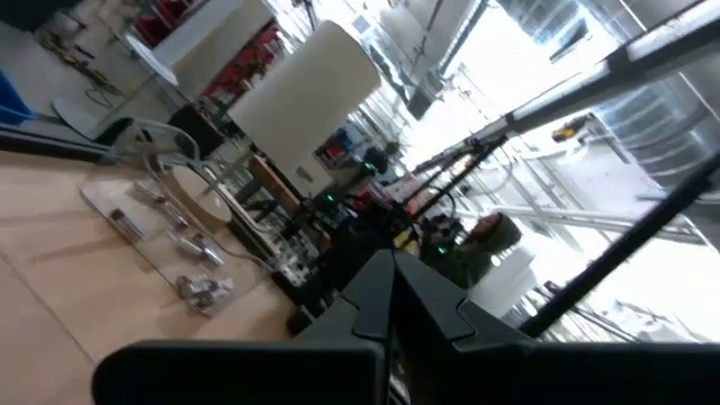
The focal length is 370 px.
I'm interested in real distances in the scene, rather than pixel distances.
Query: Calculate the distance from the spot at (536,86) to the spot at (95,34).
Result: 4.62 meters or so.
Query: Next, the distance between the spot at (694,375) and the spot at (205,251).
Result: Approximately 0.60 meters.
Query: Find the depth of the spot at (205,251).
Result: 0.57 meters.
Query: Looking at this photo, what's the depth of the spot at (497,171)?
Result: It's roughly 4.19 meters from the lens.
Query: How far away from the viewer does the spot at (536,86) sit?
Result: Maybe 2.79 meters.
